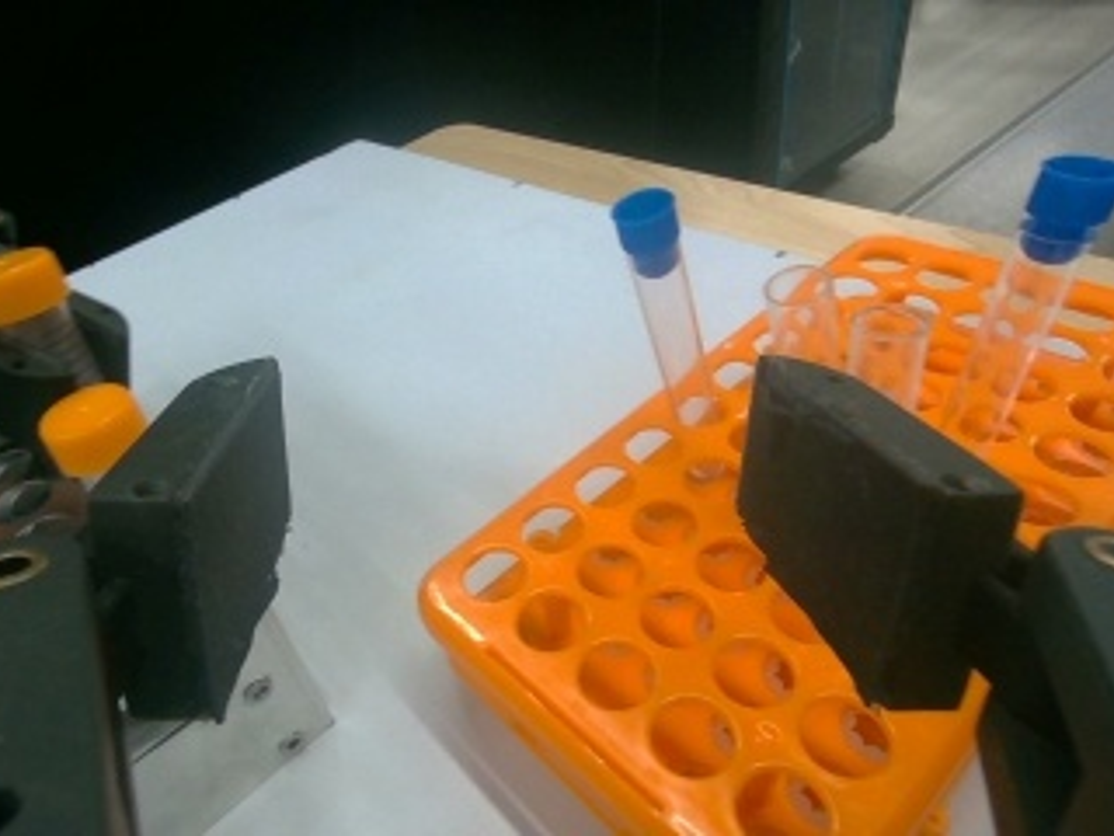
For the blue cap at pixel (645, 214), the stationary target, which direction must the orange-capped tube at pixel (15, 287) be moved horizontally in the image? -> Right
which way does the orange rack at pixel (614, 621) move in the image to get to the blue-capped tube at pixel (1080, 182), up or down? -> Up
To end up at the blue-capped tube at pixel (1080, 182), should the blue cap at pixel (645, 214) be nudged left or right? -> Right
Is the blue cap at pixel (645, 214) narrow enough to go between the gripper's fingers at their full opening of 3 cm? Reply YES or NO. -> YES
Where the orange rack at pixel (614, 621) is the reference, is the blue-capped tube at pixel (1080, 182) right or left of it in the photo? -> Right
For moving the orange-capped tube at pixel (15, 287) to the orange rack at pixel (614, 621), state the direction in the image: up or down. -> Down
